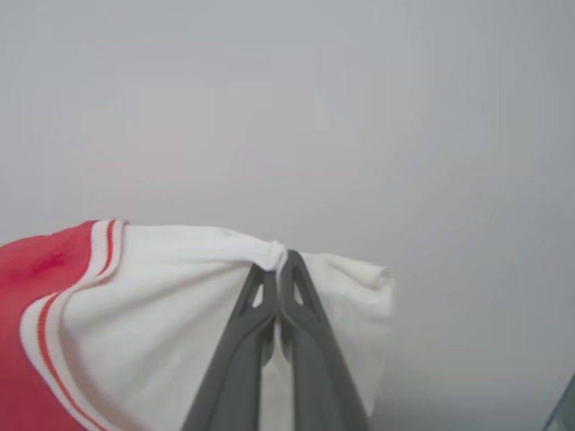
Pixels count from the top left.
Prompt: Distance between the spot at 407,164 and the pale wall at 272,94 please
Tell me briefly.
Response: ~12.3 cm

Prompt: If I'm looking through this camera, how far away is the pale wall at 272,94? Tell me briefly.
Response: Maybe 25.6 cm.

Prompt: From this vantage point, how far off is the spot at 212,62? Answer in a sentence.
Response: It's about 25.8 cm away.

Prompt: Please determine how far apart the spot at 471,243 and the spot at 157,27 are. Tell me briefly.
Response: About 34.0 cm, straight-line.

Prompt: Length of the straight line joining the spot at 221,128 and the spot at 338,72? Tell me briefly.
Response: Somewhere around 10.2 cm.

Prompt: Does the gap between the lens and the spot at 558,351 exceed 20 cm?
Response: yes

